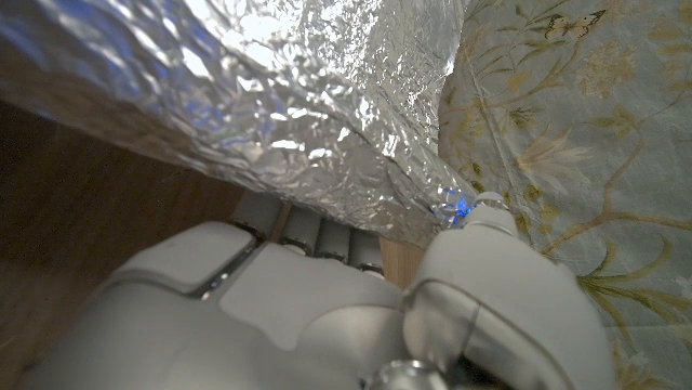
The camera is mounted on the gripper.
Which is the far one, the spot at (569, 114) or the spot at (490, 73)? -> The spot at (490, 73)
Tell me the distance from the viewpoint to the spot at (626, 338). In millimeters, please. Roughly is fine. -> 300 mm
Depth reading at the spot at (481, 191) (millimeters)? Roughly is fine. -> 478 mm
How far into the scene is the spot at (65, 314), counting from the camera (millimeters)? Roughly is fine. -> 111 mm
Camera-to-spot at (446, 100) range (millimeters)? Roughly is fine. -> 635 mm
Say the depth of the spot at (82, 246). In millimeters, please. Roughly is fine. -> 121 mm
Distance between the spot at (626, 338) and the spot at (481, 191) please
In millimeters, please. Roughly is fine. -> 265 mm
